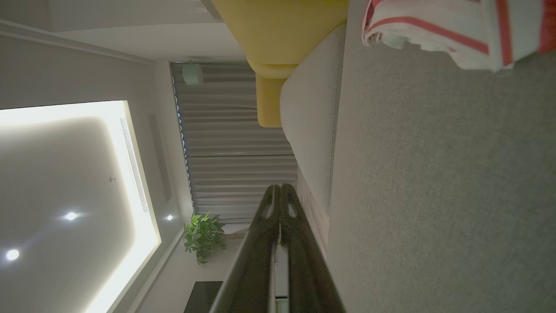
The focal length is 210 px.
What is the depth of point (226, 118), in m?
3.605
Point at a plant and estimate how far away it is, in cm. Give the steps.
Position in the image: (203, 231)
Endpoints: (184, 240), (222, 237)
Apparent span = √((222 − 184)² + (240 − 237)²) = 38 px
True span ≈ 60.5 cm
Distance from the camera = focal length × true span ÷ apparent span = 210 × 60.5 ÷ 38 = 334.3 cm
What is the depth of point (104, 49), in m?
2.189
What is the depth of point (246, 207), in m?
4.228
